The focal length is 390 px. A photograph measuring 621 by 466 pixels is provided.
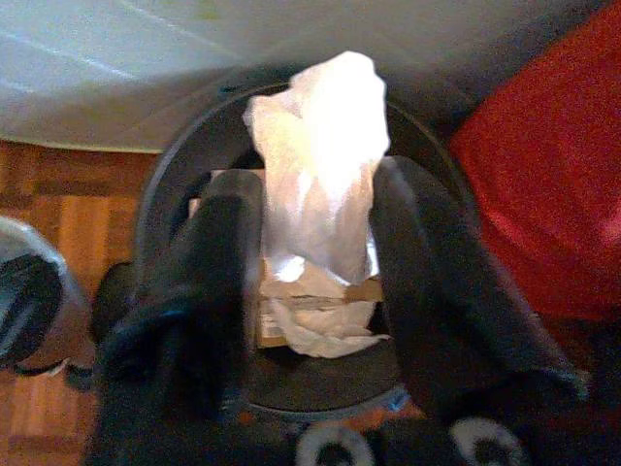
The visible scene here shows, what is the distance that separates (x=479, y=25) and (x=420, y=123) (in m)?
0.084

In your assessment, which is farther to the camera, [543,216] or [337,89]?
[543,216]

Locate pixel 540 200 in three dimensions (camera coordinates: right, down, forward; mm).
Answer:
(164, -22, 272)

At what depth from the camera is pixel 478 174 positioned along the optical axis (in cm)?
31.9

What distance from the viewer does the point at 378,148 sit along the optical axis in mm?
93

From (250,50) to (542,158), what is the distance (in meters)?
0.228

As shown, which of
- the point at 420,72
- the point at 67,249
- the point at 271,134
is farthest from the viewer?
the point at 67,249

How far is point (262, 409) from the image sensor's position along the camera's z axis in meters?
0.330

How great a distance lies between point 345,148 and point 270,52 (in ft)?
0.837

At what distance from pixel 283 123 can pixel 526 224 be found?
0.267 metres

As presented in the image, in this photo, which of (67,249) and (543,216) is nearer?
(543,216)

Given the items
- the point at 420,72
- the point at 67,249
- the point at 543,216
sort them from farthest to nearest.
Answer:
the point at 67,249, the point at 420,72, the point at 543,216

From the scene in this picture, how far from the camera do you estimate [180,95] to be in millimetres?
385

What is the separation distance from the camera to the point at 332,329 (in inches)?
16.16

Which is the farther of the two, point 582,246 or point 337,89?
point 582,246

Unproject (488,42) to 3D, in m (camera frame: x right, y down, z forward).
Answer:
(0.144, -0.149, 0.305)

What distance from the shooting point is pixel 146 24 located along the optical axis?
0.902 feet

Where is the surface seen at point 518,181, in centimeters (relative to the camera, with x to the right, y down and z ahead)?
(15.4, -3.7, 28.2)

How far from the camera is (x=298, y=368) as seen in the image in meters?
0.395

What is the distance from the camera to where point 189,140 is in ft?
1.122

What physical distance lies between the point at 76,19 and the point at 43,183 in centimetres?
41.2

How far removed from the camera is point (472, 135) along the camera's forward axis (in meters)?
0.323
